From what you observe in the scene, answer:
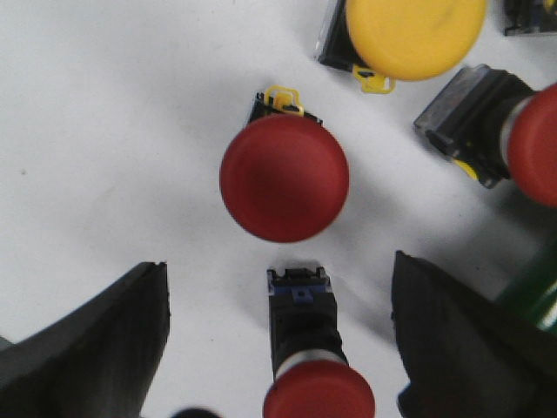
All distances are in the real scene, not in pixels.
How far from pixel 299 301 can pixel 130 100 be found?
0.12m

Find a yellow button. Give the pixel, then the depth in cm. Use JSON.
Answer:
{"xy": [415, 33], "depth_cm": 11.7}

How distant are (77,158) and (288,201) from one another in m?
0.12

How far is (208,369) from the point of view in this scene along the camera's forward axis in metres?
0.23

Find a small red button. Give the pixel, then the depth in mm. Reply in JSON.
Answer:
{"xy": [307, 366], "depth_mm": 144}

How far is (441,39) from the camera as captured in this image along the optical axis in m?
0.12

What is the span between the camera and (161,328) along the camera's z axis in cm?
11.4

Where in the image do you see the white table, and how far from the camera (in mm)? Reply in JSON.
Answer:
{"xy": [104, 131], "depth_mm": 192}

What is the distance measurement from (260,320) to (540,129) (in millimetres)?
154

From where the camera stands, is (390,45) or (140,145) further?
(140,145)

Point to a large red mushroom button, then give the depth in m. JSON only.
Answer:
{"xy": [285, 177], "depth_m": 0.124}

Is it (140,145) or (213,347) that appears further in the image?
(213,347)

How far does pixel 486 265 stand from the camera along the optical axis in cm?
22.0

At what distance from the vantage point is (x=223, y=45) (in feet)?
0.61

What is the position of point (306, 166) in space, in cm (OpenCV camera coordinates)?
(0.8, -0.7, 12.4)

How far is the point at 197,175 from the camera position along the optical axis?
0.20 meters

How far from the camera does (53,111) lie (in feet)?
0.62

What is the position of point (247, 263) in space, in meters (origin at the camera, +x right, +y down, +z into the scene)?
(-0.016, 0.037, 0.213)

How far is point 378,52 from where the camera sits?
119 millimetres

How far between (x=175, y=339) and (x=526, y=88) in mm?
195

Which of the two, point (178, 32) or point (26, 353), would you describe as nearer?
point (26, 353)
